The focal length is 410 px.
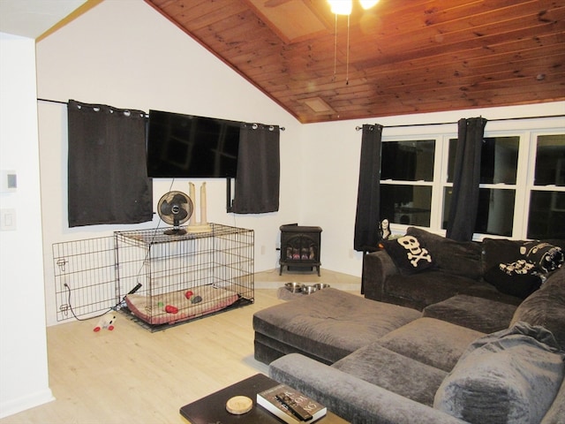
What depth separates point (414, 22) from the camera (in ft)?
10.7

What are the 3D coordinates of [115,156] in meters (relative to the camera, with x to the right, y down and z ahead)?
(-1.62, -0.53, 3.92)

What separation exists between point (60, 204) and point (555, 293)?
4.01 metres

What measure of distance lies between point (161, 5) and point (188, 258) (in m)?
2.70

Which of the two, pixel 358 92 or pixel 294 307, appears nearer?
pixel 294 307

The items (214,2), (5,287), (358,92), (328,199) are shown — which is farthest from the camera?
(328,199)

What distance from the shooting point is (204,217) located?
4441mm

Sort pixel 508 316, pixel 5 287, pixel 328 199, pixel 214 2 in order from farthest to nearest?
1. pixel 328 199
2. pixel 214 2
3. pixel 508 316
4. pixel 5 287

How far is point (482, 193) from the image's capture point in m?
4.43

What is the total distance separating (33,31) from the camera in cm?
219

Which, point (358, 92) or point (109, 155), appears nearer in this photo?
point (109, 155)

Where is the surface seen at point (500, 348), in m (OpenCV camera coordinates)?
(0.84, 0.53, 1.57)

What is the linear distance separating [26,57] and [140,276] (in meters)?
2.56

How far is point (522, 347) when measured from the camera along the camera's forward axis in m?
1.56

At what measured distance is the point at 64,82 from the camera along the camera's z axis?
368cm

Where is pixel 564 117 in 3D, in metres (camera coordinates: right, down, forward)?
(2.60, -0.87, 3.74)

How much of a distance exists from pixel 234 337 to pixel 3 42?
2.67 metres

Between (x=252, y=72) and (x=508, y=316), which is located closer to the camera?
(x=508, y=316)

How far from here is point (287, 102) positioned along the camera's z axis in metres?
5.43

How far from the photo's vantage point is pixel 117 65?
400 centimetres

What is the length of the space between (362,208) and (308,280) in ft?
3.71

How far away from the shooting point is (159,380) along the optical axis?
285cm

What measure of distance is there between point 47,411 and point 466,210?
13.1ft
